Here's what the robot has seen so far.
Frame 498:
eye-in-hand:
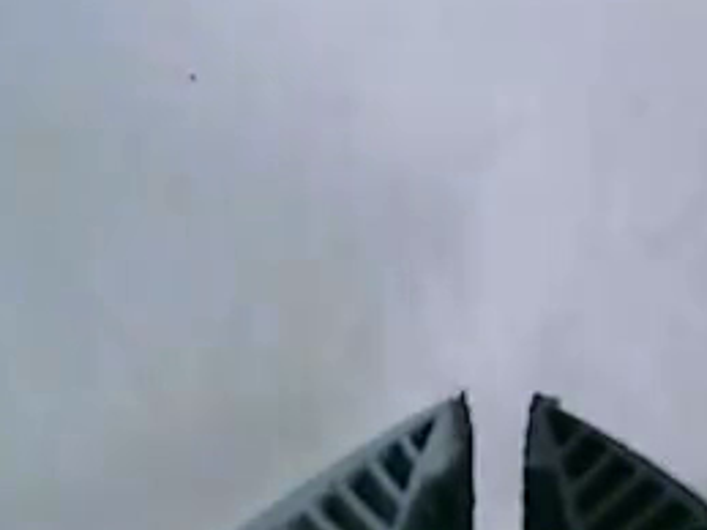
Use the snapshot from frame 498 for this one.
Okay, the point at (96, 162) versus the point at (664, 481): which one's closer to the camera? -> The point at (664, 481)
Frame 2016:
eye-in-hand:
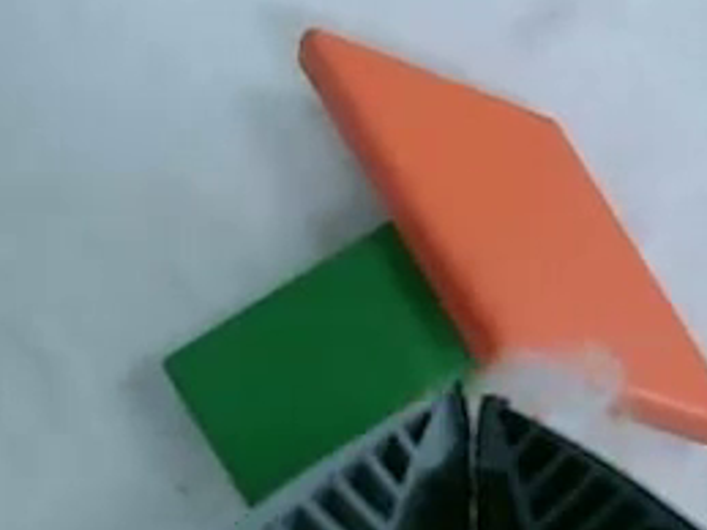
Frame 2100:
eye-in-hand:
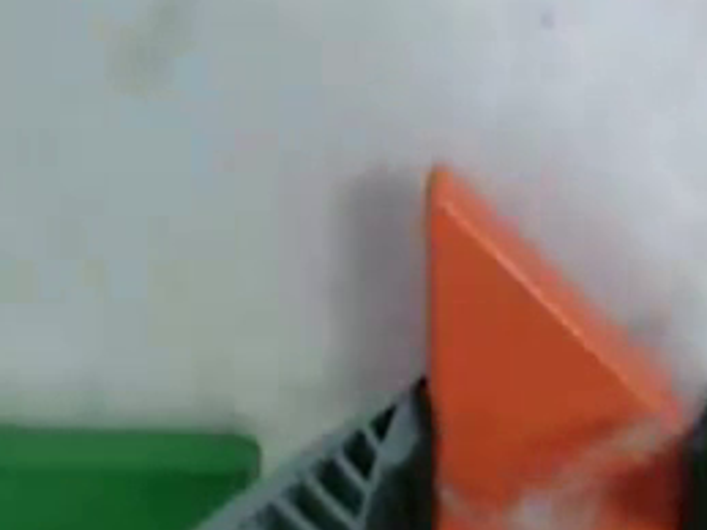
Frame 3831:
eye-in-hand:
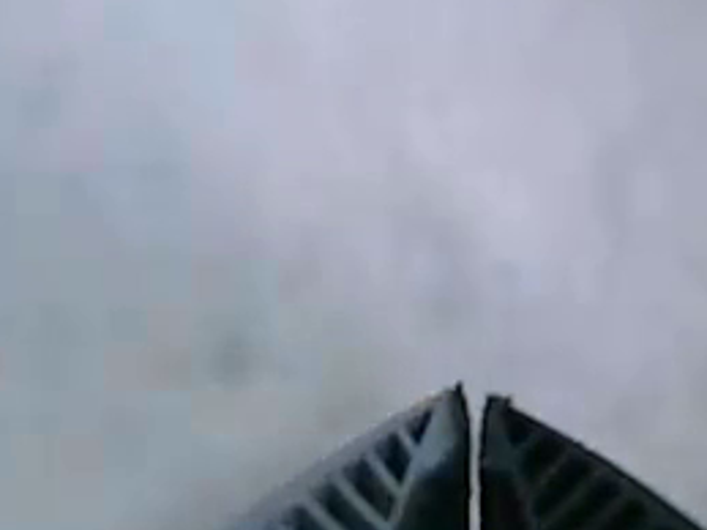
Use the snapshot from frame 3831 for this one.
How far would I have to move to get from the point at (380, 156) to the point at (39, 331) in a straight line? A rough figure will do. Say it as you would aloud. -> Forty-one millimetres
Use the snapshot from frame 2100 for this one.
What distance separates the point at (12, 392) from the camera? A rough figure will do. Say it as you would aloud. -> One hundred thirty millimetres
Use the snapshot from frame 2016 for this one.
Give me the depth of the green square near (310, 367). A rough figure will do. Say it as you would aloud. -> One hundred fifty-three millimetres
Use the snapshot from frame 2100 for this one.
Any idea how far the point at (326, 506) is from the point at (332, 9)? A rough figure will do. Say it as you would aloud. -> Forty-four millimetres
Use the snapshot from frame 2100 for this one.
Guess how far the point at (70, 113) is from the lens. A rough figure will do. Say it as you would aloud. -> One hundred nineteen millimetres
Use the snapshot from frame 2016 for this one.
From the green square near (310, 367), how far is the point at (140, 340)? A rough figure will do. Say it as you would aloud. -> Twenty-four millimetres
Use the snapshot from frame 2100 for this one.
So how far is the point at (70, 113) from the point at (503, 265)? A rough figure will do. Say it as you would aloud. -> Forty-three millimetres
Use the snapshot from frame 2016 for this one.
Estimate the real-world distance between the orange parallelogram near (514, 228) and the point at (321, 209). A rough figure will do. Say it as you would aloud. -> Twenty-eight millimetres
